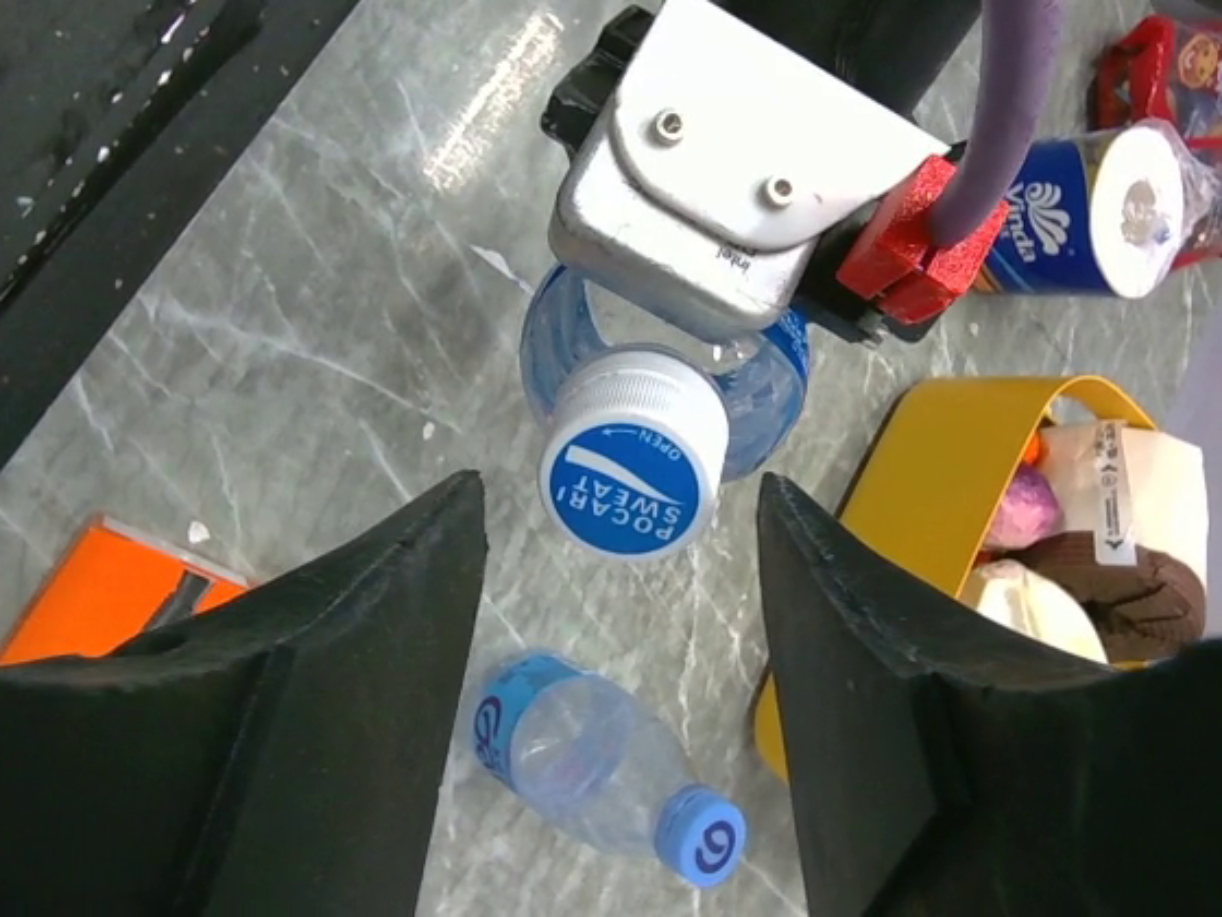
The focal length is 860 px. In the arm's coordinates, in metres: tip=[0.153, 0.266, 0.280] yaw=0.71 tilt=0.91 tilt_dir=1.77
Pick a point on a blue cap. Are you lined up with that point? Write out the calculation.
Blue cap: at (703, 830)
Spot straight below the gripper: (618, 494)
Gap right in the image ≈ 0.100 m
Gap up in the image ≈ -0.163 m
Image right, in the arm's axes = (cos(yaw), sin(yaw)) = (cos(0.71), sin(0.71)) = (0.758, 0.652)
Image up, in the arm's axes = (-sin(yaw), cos(yaw)) = (-0.652, 0.758)
Move = gap right * image right + gap up * image up = 0.100 * (0.758, 0.652) + (-0.163) * (-0.652, 0.758) = (0.182, -0.058) m
Target = tip + move = (0.153, 0.266) + (0.182, -0.058) = (0.335, 0.208) m
Distance to move = sqrt(0.182^2 + (-0.058)^2) = 0.191 m
Lined up (within 0.02 m)? 0.191 >= 0.02, so no
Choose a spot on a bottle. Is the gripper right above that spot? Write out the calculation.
Bottle: at (561, 736)
Spot straight below the gripper: (618, 494)
Gap right in the image ≈ 0.081 m (measured parallel to the ground, though from here the point appears left of the landing spot)
Gap up in the image ≈ -0.157 m
Image right, in the arm's axes = (cos(yaw), sin(yaw)) = (cos(0.71), sin(0.71)) = (0.758, 0.652)
Image up, in the arm's axes = (-sin(yaw), cos(yaw)) = (-0.652, 0.758)
Move = gap right * image right + gap up * image up = 0.081 * (0.758, 0.652) + (-0.157) * (-0.652, 0.758) = (0.164, -0.066) m
Target = tip + move = (0.153, 0.266) + (0.164, -0.066) = (0.317, 0.200) m
Distance to move = sqrt(0.164^2 + (-0.066)^2) = 0.177 m
Lined up (within 0.02 m)? 0.177 >= 0.02, so no
